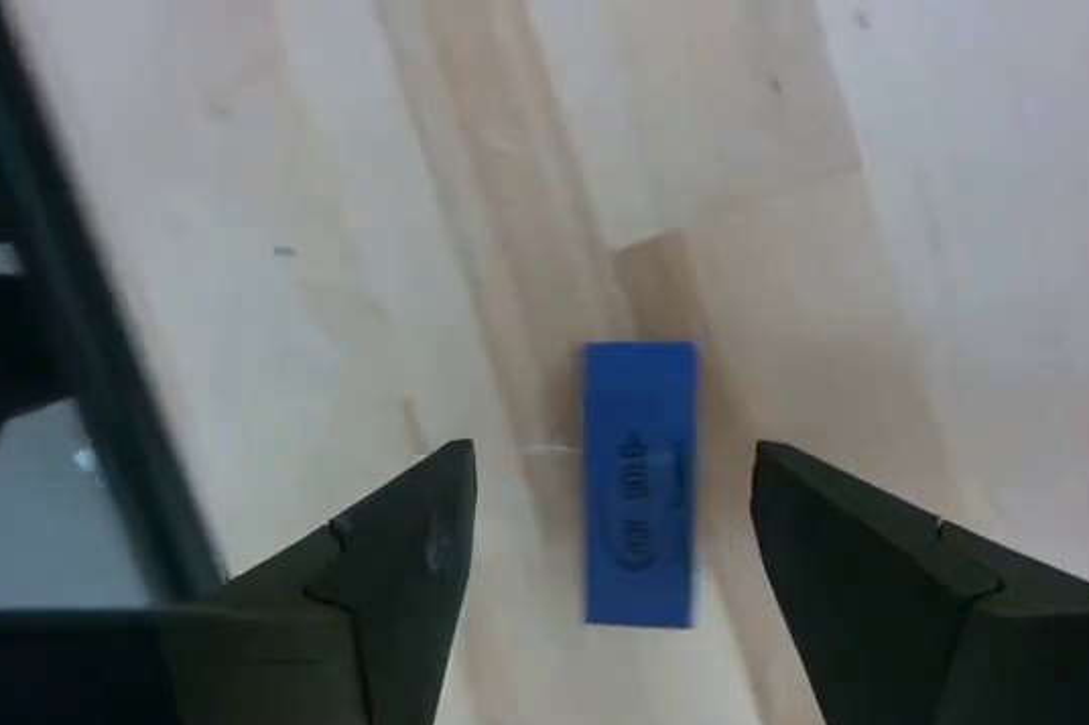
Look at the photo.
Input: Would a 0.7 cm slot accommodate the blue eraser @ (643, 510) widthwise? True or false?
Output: False.
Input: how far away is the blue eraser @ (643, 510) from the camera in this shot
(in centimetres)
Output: 10.5
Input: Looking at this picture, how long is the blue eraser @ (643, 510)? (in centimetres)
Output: 4.5
